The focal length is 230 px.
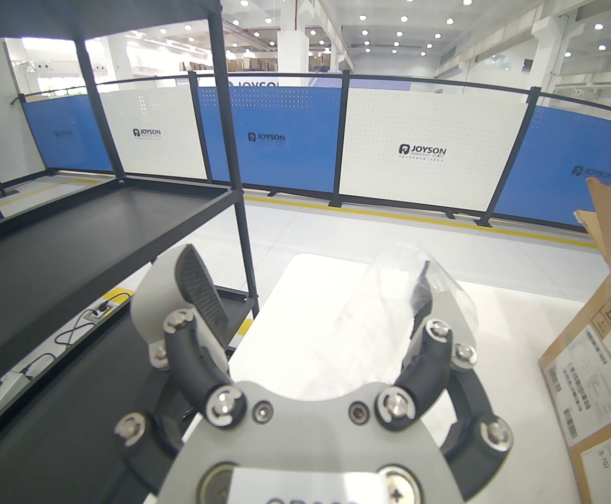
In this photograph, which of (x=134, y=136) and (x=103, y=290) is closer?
(x=103, y=290)

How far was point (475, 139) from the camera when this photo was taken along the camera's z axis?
1887 millimetres

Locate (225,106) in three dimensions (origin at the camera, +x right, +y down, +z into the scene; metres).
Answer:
(-0.169, -0.291, 0.440)

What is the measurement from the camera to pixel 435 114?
73.55 inches

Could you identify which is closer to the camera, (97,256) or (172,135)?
(97,256)

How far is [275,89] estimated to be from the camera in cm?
201.0

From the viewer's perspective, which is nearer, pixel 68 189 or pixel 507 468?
pixel 507 468

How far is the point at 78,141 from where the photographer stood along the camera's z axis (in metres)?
2.694

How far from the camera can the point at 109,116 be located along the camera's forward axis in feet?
7.985

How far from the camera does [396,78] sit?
5.939 ft

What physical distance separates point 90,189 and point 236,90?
2.082 metres

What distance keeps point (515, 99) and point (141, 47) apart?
219.00 inches

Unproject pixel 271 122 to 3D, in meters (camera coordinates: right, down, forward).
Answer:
(-0.376, -1.256, 2.161)

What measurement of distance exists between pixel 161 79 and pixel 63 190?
1.823 m

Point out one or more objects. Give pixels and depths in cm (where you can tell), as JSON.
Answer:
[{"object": "clear plastic film", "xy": [410, 286]}, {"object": "black rack", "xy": [110, 225], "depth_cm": 41.5}]

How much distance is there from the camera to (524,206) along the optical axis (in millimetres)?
2060

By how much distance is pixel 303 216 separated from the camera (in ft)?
7.192

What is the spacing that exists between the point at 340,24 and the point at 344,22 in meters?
0.085
